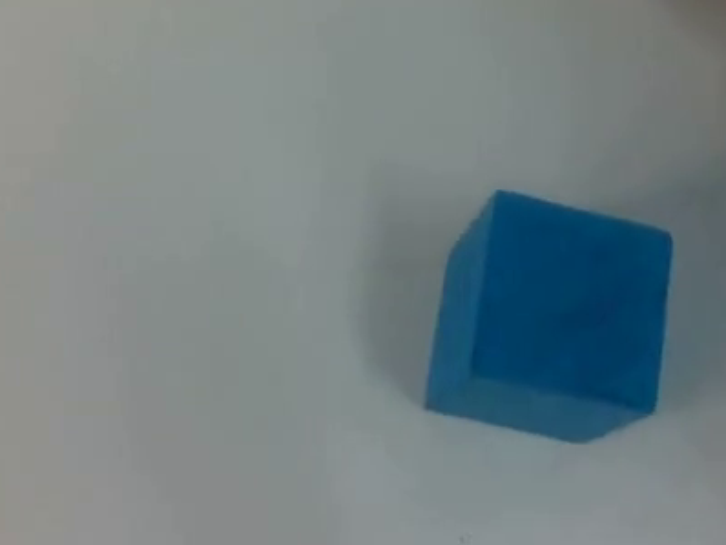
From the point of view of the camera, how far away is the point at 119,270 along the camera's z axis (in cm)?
31.6

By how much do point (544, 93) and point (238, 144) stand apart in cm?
9.8

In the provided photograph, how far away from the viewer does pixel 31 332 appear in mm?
306

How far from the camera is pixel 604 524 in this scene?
0.32 meters

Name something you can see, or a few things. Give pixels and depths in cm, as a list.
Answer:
- blue cube [548, 316]: 27.9 cm

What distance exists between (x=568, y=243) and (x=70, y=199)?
13.9 cm

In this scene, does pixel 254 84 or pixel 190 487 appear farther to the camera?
pixel 254 84

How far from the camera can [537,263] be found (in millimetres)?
283

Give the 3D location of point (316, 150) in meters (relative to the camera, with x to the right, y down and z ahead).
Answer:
(-0.014, -0.036, 0.337)

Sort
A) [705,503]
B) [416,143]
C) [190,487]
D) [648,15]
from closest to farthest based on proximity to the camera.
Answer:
[190,487] → [705,503] → [416,143] → [648,15]

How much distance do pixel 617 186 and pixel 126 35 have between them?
15.5 cm

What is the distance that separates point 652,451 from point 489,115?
11.4 centimetres

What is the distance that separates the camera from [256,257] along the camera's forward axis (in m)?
0.32

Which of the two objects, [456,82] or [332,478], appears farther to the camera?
[456,82]

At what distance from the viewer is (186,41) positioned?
0.34 m

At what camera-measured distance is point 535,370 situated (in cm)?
27.4

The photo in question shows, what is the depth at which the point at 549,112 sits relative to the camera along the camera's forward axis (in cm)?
35.4

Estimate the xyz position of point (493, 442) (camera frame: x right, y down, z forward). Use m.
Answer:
(0.037, 0.049, 0.317)
